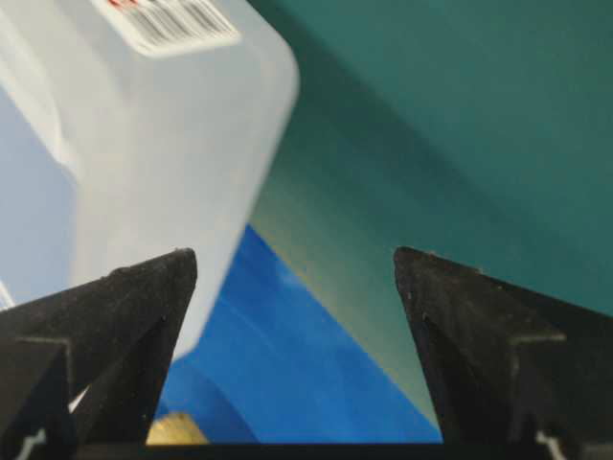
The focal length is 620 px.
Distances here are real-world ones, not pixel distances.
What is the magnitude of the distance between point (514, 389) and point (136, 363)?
75 millimetres

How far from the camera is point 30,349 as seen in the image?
87mm

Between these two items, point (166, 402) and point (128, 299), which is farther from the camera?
point (166, 402)

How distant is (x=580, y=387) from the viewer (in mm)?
78

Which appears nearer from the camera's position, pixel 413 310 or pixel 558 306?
pixel 558 306

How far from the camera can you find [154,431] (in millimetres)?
297

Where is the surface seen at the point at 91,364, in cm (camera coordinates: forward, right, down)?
(9.7, -3.3, 1.9)

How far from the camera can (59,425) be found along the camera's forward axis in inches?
3.46

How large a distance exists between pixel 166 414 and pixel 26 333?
264mm

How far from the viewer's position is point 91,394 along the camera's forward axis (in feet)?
0.394

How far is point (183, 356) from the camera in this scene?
0.358m

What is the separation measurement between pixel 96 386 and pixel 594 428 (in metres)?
0.088

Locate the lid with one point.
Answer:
[144, 125]

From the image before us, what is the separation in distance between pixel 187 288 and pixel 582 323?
0.088 metres

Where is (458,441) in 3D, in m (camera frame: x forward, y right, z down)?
(0.114, 0.029, 0.037)

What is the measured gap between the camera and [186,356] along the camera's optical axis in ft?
1.183

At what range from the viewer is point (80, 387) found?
94 millimetres

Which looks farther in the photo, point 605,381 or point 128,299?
point 128,299
